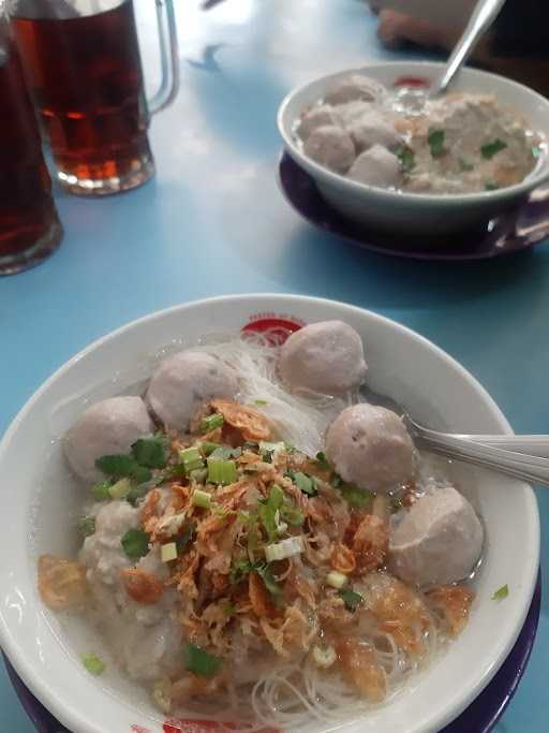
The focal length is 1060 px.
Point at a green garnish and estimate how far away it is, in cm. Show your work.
Position in the image: (123, 468)
Opposite edges: (95, 460), (150, 475)
Size in the image = √((150 − 95)² + (475 − 460)²) = 57 px
Real size ≈ 2.0 cm
Depth = focal length × real size / size in the image = 1060 × 2.0 / 57 = 37.2 cm
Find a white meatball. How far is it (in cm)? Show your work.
Position in the image: (436, 540)
Opposite edges: (401, 580), (469, 503)
Size in the image = √((469 − 401)² + (580 − 503)²) = 103 px
Real size ≈ 3.3 cm
Depth = focal length × real size / size in the image = 1060 × 3.3 / 103 = 34.0 cm
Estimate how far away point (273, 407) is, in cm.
40.1
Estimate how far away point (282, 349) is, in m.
0.410
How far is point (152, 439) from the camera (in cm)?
37.4
